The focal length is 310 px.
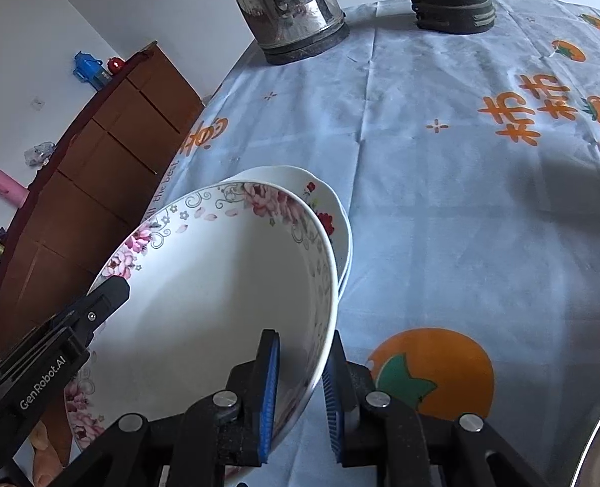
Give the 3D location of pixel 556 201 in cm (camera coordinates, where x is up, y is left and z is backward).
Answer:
(3.6, -20.1, -18.0)

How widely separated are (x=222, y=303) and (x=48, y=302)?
5.938ft

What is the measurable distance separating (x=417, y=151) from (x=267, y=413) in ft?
0.83

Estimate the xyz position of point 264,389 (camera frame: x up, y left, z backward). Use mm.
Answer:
(-40, 10, -79)

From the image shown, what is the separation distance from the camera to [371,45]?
390 millimetres

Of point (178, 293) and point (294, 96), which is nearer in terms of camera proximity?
point (178, 293)

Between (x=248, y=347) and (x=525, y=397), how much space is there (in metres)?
0.17

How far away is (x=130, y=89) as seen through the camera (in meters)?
1.68

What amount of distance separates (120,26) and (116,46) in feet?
0.72

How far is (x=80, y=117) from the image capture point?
162.8 cm

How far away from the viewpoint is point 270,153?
33.8 centimetres

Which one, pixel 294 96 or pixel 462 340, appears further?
pixel 294 96

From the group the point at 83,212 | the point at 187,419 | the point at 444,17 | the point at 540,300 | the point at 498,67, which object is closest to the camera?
the point at 187,419

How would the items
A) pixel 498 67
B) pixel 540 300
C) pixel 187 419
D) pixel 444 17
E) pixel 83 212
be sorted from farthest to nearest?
pixel 83 212 > pixel 444 17 > pixel 498 67 > pixel 540 300 > pixel 187 419

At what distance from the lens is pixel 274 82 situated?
433mm

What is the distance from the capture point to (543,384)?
0.13 metres

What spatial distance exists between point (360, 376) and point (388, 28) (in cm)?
52.0

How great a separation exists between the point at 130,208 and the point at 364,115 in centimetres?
192.6

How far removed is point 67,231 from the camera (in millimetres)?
1412

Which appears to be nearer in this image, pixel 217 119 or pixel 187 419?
pixel 187 419

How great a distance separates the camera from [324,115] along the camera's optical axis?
33.6cm

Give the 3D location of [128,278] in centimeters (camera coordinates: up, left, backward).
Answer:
(-2.3, 11.5, -18.4)

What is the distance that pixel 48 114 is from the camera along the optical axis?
1511mm
